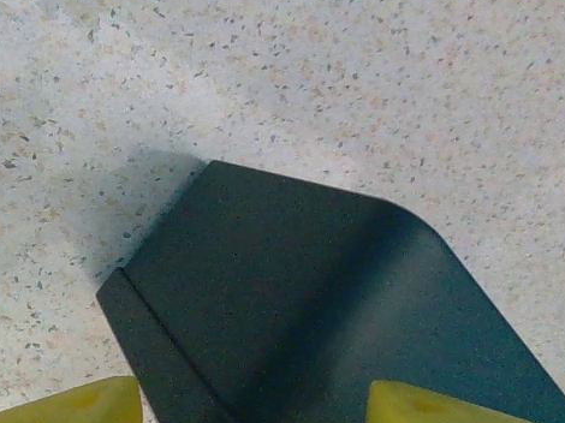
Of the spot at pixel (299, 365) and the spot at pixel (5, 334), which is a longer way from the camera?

the spot at pixel (5, 334)

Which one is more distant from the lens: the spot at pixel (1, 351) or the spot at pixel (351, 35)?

the spot at pixel (351, 35)

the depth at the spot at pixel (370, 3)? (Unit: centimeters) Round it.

24 cm

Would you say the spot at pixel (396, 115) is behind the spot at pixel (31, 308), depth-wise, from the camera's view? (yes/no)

yes

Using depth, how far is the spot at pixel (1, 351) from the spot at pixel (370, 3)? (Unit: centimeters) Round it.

23 cm

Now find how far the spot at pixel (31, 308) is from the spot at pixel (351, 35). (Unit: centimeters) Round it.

19 cm

